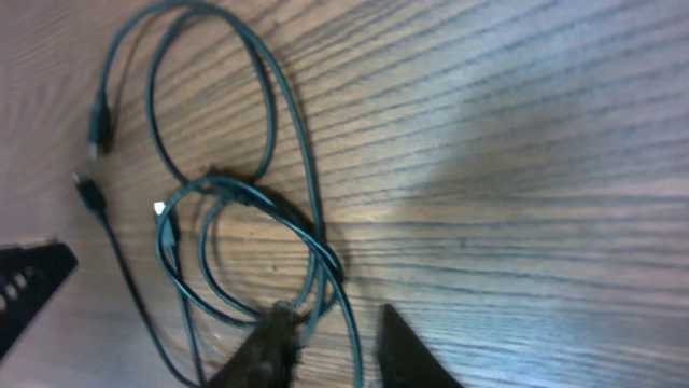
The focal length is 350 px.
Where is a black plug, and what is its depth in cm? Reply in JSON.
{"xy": [101, 130], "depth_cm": 23.9}
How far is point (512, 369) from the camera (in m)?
0.16
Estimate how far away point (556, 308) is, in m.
0.15
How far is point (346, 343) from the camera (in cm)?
20.0
